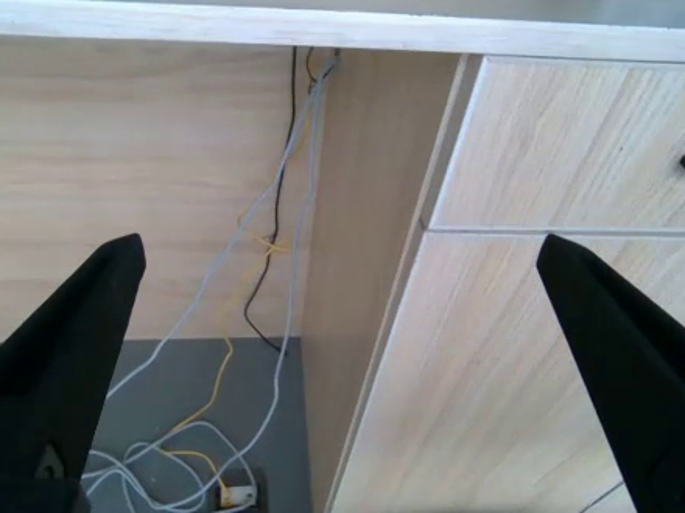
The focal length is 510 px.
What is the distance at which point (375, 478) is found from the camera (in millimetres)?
741

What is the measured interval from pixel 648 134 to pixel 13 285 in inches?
48.19

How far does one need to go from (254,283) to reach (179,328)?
0.830ft

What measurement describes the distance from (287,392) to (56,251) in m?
0.62

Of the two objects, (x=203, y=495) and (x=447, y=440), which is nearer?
(x=447, y=440)

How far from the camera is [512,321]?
1.612 ft

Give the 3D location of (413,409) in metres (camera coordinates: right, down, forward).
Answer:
(0.081, 0.181, 0.599)

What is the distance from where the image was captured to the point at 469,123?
0.33m

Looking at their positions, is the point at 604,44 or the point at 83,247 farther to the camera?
the point at 83,247

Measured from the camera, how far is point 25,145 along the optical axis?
0.87 metres

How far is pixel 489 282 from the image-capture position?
17.55 inches

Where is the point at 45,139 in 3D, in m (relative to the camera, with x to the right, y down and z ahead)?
(-0.525, -0.207, 0.864)

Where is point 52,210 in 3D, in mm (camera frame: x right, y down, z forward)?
(-580, -91, 974)

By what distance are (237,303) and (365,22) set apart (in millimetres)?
1024

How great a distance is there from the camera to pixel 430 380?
552 mm

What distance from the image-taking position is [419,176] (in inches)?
15.45

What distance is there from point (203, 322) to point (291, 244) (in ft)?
1.14

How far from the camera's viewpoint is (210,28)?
267mm

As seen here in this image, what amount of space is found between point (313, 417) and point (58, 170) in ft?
2.27

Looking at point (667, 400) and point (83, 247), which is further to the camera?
point (83, 247)

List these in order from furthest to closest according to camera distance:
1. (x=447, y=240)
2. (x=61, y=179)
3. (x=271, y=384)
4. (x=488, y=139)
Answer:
(x=271, y=384)
(x=61, y=179)
(x=447, y=240)
(x=488, y=139)

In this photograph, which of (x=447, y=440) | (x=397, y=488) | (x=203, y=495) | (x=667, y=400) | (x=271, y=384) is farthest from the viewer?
(x=271, y=384)

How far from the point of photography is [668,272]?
459 millimetres
